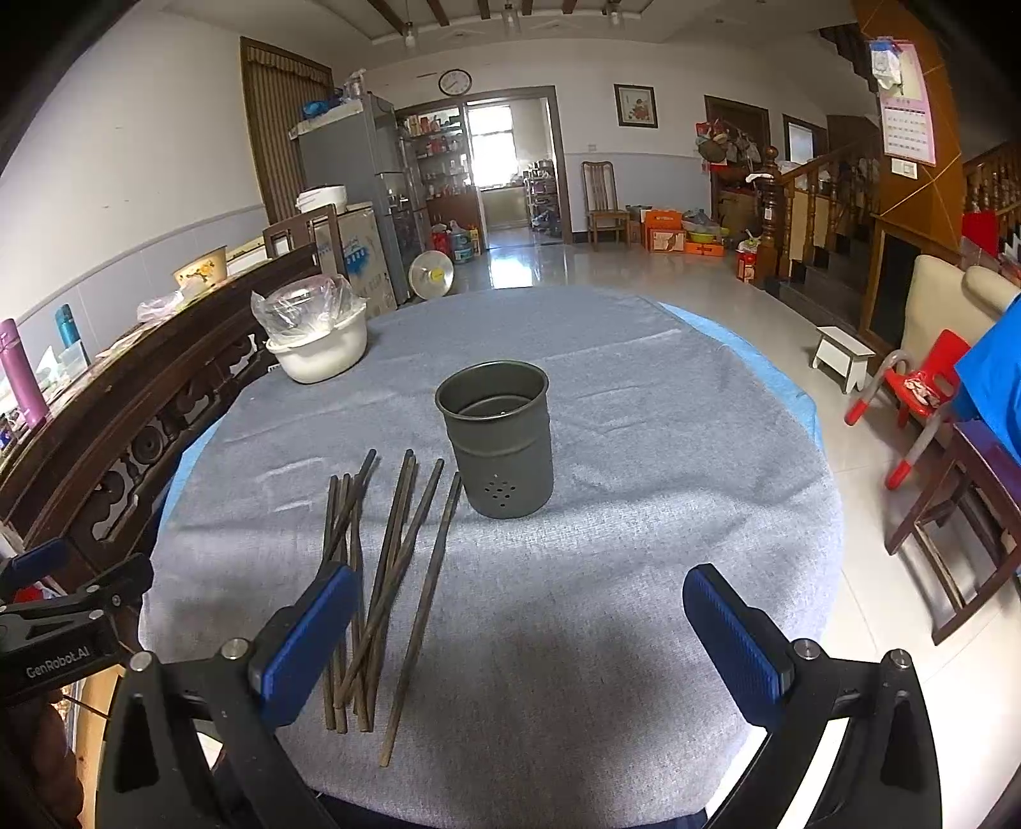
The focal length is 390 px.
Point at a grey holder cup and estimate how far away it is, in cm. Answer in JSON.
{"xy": [480, 395], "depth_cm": 30.3}
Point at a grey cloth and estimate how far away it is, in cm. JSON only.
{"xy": [568, 697], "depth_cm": 19.1}
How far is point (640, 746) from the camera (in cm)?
16.0
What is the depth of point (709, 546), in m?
0.255
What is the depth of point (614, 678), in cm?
19.7
